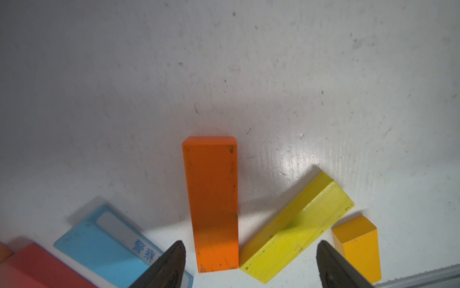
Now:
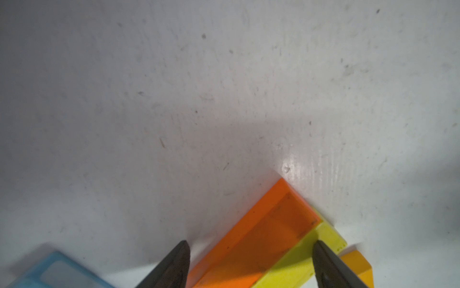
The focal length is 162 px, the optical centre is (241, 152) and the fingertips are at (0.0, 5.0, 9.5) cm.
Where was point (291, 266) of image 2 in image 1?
[301, 228]
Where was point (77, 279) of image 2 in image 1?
[122, 229]
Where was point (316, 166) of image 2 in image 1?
[327, 133]
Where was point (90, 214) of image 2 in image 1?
[134, 172]
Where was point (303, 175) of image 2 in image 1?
[315, 141]
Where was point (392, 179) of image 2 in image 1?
[396, 147]
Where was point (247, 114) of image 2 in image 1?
[268, 83]
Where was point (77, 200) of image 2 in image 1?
[124, 159]
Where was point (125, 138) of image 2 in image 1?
[166, 104]
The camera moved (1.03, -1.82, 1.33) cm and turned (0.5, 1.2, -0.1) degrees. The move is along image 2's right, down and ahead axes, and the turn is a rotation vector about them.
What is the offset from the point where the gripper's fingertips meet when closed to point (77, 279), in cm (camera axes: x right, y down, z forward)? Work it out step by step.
In image 1: (122, 229)
Lens distortion: small
With the camera's turn undone = (122, 229) rotated by (-0.5, -1.2, 0.1) degrees = (116, 232)
Disparity in y = 232 - 279 = -47 px
Pixels from centre = 232 - 152 = 80 px
Depth = (focal length × move down - pixels from centre × move ahead) / disparity = (162 × (-1.82) - 80 × 1.33) / (-47) = (-294.84 - 106.4) / (-47) = -401.24 / (-47) = 8.5 cm
Right of the camera ≈ -8.8 cm
Down from the camera ≈ 6.3 cm
From the fingertips = (right, down, depth) - fingertips = (-8.8, 6.3, 8.5) - (0.0, 5.0, 9.5) = (-8.8, 1.3, -1.0) cm
If I closed now, would that point be between the fingertips? no
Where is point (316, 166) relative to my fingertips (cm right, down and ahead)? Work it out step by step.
In image 1: (327, 133)
Lens distortion: small
With the camera's turn undone = (327, 133) rotated by (-0.5, -1.2, 0.1) degrees = (323, 135)
Disparity in y = 135 - 166 = -31 px
Pixels from centre = 135 - 152 = -17 px
Depth = (focal length × move down - pixels from centre × move ahead) / disparity = (162 × (-1.82) - (-17) × 1.33) / (-31) = (-294.84 - (-22.61)) / (-31) = -272.23 / (-31) = 8.8 cm
Right of the camera = (x - centre x) × depth / focal length = (316 - 241) × 8.8 / 162 = 4.1 cm
Down from the camera = (y - centre y) × depth / focal length = (166 - 152) × 8.8 / 162 = 0.8 cm
From the fingertips = (right, down, depth) - fingertips = (4.1, 0.8, 8.8) - (0.0, 5.0, 9.5) = (4.1, -4.2, -0.7) cm
If I closed now, would that point be between the fingertips? no
